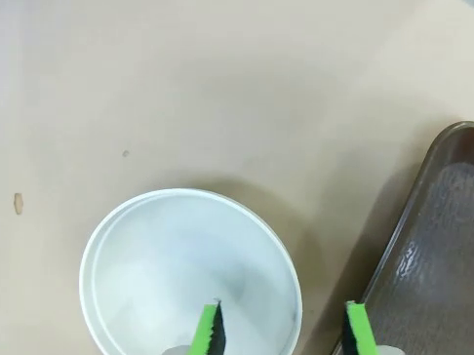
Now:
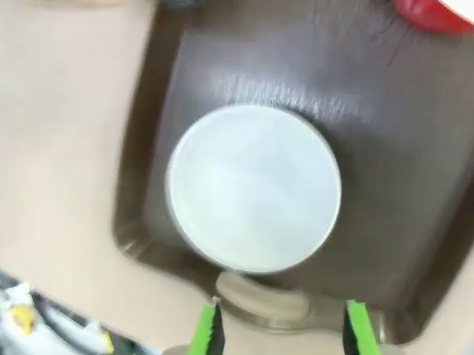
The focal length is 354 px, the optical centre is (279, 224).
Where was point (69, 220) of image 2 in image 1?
out of view
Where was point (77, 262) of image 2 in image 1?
out of view
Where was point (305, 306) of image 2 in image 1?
out of view
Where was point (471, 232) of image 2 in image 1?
out of view
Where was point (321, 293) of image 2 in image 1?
out of view
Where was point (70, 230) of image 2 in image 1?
out of view
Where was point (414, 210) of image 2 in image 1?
out of view
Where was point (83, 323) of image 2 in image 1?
out of view
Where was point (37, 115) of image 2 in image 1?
out of view
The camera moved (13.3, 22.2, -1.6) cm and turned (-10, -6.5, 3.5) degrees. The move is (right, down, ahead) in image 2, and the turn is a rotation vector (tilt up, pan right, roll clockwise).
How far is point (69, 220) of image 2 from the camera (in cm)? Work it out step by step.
Match in image 1: out of view, so can't triangulate
Depth by eye ≈ 32.2 cm
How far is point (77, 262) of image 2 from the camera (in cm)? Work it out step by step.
Match in image 1: out of view, so can't triangulate
Depth by eye ≈ 34.0 cm
